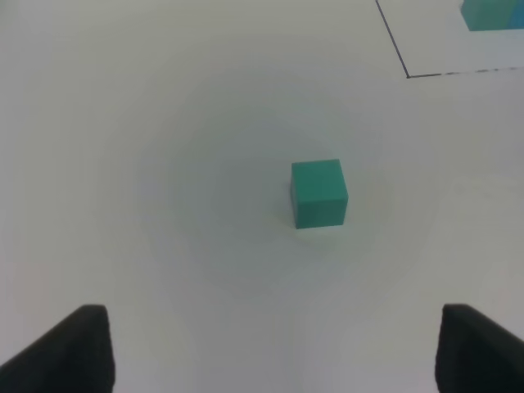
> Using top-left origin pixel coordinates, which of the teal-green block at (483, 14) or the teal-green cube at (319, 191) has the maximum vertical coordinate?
the teal-green cube
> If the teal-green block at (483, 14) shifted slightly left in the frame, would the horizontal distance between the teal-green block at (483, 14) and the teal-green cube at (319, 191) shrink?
yes
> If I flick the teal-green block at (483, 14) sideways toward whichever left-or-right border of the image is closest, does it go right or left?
right
